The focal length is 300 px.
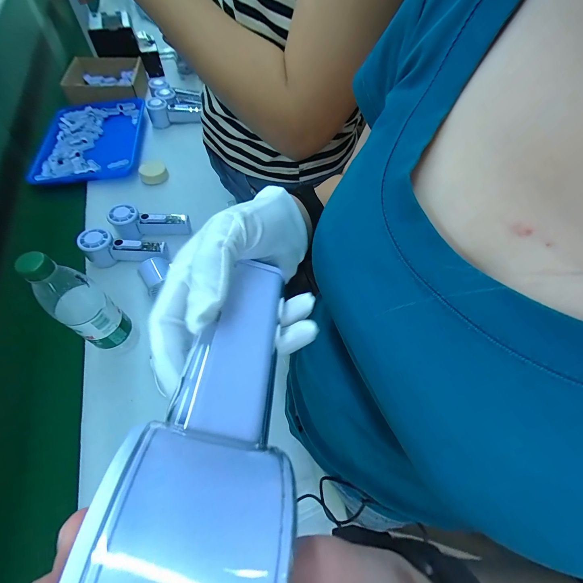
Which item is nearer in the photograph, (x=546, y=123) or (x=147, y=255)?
(x=546, y=123)

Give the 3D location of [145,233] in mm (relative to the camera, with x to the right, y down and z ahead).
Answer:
(-311, -124, 633)

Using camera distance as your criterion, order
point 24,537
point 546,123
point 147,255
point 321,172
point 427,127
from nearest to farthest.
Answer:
1. point 546,123
2. point 427,127
3. point 321,172
4. point 147,255
5. point 24,537

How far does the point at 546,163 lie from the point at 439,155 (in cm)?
4.3

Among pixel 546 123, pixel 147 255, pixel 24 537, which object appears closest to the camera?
pixel 546 123

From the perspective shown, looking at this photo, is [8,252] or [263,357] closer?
[263,357]

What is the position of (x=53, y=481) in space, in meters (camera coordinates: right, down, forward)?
(-0.715, 0.569, 0.891)

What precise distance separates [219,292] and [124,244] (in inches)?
21.18

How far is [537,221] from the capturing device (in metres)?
0.113

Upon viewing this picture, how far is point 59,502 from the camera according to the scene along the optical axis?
886 millimetres

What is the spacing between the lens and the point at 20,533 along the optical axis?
800 mm

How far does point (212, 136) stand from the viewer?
0.467 meters

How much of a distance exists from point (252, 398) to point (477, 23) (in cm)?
20.1

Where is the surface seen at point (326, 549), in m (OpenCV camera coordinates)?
(0.013, 0.095, 0.110)

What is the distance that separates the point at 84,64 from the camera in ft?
3.048

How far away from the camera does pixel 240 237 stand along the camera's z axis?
0.151 metres

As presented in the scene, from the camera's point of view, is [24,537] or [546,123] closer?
[546,123]

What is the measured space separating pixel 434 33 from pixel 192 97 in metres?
0.953

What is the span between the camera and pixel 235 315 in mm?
145

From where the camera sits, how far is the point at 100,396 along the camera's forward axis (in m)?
0.450

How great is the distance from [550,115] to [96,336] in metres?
0.517

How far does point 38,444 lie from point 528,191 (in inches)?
49.84

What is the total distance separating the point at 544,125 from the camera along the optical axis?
0.383 ft
